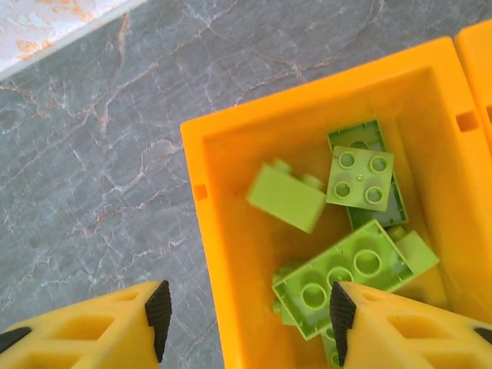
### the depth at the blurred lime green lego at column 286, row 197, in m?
I'd say 0.139 metres.

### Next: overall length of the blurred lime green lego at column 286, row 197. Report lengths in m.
Probably 0.034 metres.

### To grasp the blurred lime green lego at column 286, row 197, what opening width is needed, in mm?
Something like 21 millimetres.

